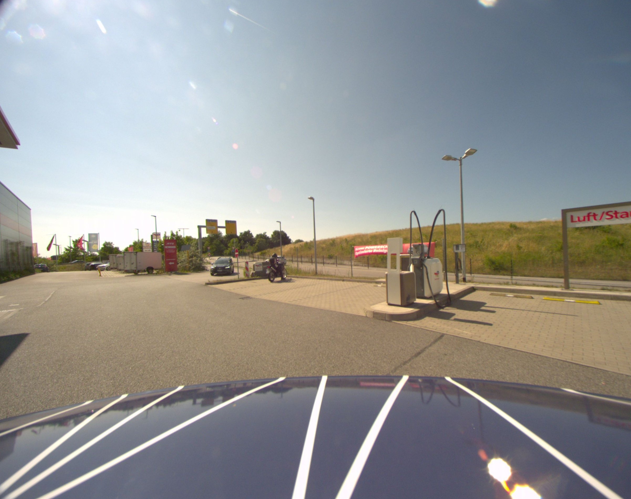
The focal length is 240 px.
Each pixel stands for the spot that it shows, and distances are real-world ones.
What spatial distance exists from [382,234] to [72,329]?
48126 millimetres

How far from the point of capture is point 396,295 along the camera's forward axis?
18.4 feet

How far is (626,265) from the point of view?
1992 cm

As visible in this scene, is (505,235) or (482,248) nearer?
(482,248)

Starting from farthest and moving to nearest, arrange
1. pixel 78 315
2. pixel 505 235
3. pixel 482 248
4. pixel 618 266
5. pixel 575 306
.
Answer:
1. pixel 505 235
2. pixel 482 248
3. pixel 618 266
4. pixel 78 315
5. pixel 575 306

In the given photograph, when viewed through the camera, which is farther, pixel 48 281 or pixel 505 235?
pixel 505 235

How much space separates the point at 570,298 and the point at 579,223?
2.13 meters

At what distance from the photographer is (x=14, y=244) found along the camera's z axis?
26.2m

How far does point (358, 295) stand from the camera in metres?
9.34

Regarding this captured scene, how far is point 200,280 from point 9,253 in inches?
857

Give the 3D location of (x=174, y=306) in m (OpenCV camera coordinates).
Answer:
(-5.17, 2.10, 8.99)

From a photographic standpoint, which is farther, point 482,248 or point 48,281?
point 482,248

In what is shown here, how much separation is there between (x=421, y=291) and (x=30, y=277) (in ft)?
123

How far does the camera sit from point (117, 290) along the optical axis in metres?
14.2

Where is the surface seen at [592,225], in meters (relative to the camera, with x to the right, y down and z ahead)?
(7.55, -0.64, 6.23)

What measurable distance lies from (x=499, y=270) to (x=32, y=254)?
5751cm

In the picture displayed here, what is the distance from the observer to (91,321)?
23.5 ft

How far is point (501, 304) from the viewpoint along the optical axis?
6680 millimetres

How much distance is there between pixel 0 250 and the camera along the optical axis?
2223cm

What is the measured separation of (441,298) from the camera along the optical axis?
7368 mm

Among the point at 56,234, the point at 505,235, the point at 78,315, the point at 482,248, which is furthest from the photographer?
the point at 56,234

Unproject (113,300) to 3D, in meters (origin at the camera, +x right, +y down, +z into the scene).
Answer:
(-8.69, 2.23, 10.68)

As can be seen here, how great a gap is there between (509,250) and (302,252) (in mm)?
36365
